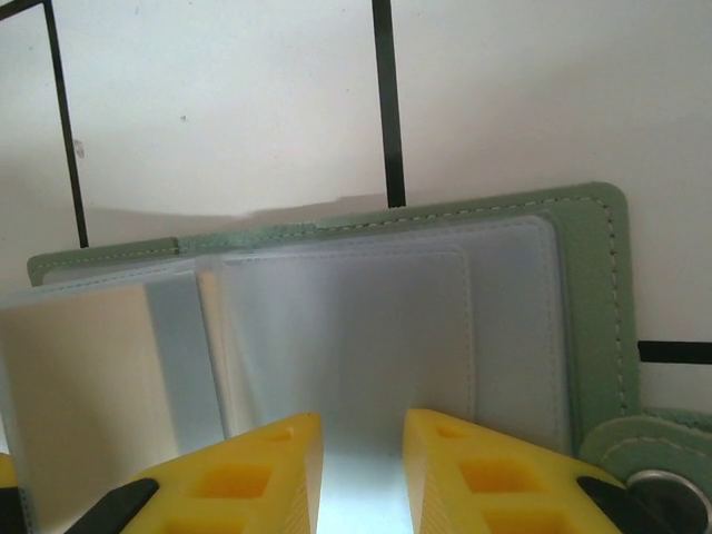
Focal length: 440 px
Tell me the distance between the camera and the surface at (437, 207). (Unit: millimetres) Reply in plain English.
Maybe 87 mm.
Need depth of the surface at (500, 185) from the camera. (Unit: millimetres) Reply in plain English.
The surface at (500, 185) sits about 84 mm away.
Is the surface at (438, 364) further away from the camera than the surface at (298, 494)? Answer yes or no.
Yes
